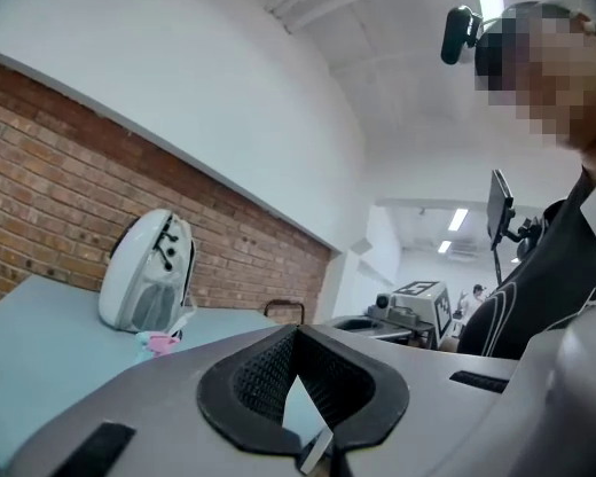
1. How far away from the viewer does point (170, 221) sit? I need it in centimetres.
About 50.8 centimetres.
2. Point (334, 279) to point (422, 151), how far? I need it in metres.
Around 1.828 metres, point to point.
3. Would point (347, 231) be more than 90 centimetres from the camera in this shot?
Yep
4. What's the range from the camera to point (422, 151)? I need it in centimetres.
Roughly 168.6 centimetres from the viewpoint.
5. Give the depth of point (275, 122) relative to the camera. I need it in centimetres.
Maybe 96.5 centimetres.
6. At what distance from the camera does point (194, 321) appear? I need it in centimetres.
It's about 65.3 centimetres away.
